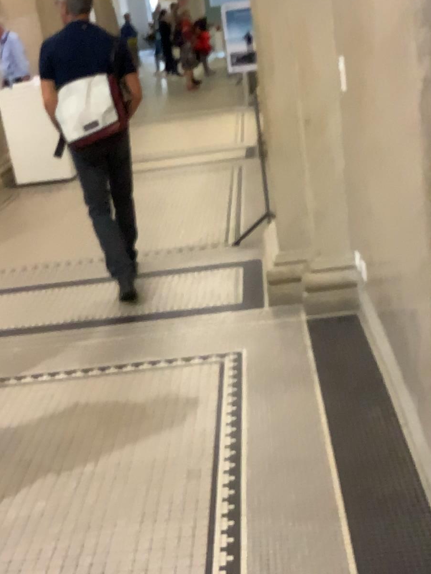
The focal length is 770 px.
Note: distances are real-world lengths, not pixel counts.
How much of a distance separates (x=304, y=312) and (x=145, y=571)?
1.91 m

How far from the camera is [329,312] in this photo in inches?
152

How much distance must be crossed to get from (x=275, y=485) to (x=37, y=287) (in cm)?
264

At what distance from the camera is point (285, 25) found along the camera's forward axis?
11.8 ft

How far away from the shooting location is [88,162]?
4.34 meters

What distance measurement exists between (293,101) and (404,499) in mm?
2076

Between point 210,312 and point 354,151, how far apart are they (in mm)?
1228

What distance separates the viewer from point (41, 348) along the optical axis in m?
3.90

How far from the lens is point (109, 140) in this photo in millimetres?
4413

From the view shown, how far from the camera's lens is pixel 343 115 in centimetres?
353

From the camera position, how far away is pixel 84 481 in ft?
8.96

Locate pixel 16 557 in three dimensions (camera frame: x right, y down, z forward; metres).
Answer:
(-0.61, 0.83, 2.39)

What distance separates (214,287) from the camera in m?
4.41

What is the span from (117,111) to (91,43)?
393 mm

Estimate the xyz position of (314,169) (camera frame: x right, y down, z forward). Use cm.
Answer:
(49, -58, 380)

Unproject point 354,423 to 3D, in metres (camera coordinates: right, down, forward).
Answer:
(0.51, 0.50, 2.84)

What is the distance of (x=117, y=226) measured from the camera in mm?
4519

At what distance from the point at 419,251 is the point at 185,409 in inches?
54.4
